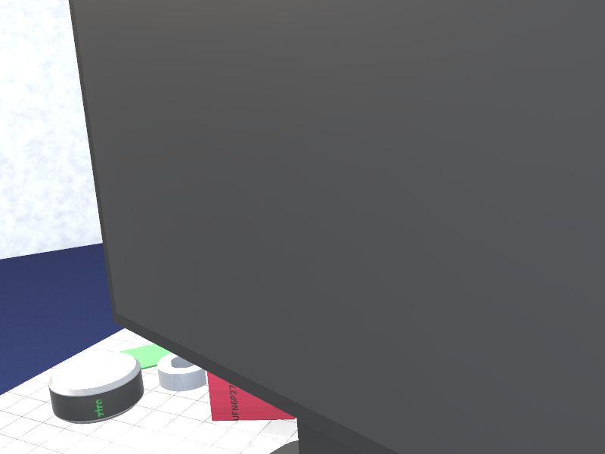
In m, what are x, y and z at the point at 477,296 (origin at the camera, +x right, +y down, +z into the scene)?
(0.072, 0.029, 0.246)

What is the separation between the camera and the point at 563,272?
218 mm

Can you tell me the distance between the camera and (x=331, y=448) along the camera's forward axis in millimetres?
352

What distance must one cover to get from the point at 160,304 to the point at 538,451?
0.959 ft

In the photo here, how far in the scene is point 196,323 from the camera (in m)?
0.418

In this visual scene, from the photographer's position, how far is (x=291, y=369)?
34.8cm

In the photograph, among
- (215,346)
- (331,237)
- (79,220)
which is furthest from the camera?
(79,220)

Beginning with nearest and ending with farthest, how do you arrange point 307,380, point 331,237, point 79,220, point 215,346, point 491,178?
point 491,178
point 331,237
point 307,380
point 215,346
point 79,220

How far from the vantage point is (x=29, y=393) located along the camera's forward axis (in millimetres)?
613

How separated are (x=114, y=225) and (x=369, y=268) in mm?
267

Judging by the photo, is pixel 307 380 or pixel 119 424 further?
pixel 119 424

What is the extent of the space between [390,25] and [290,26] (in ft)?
0.203

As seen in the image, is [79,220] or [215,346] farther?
[79,220]

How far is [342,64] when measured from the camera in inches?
10.76

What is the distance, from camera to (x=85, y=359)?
0.602 meters

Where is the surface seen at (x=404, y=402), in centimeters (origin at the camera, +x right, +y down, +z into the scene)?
(4.9, 8.4, 28.8)

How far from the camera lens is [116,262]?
0.493 m

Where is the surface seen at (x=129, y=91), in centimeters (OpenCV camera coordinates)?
(-12.1, -9.4, 42.0)

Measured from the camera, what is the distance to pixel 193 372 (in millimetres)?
598

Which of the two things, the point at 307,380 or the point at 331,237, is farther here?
the point at 307,380

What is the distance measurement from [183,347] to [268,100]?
8.26 inches

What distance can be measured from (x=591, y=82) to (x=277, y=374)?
9.39 inches

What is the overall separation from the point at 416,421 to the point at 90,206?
12.784 feet
